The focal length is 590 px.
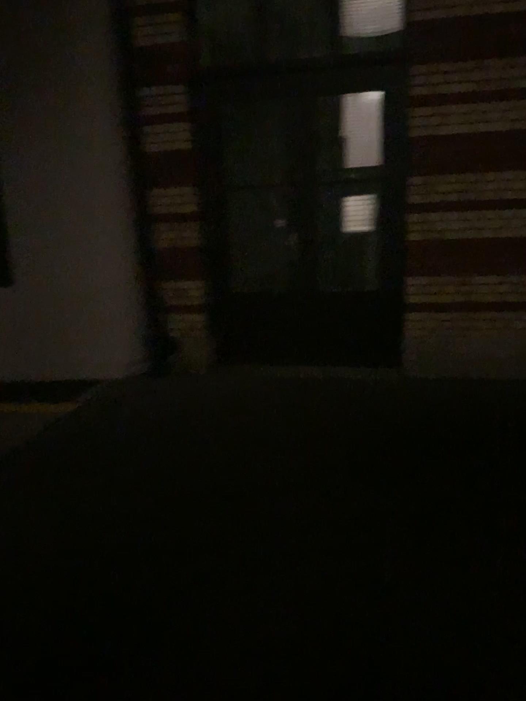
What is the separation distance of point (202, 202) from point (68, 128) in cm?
121

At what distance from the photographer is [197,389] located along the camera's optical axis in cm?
470

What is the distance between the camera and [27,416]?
14.2 ft

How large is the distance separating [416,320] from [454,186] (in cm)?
107

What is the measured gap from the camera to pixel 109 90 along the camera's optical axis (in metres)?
4.66

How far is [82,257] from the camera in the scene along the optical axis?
194 inches

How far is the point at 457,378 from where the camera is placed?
465 cm

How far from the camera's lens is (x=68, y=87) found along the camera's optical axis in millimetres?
4652

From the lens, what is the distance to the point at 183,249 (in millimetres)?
4988

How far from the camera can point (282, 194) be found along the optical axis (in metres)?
4.98

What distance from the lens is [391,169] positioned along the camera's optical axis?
4.70 meters

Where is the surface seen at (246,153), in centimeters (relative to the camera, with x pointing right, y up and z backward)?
(-13, 160, -495)

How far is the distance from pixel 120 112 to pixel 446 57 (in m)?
2.53

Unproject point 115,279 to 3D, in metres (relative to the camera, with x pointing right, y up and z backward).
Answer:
(-1.25, 0.54, -5.00)

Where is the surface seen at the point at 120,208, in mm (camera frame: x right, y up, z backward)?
(-1181, 1126, -4895)

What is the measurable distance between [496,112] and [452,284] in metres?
1.28
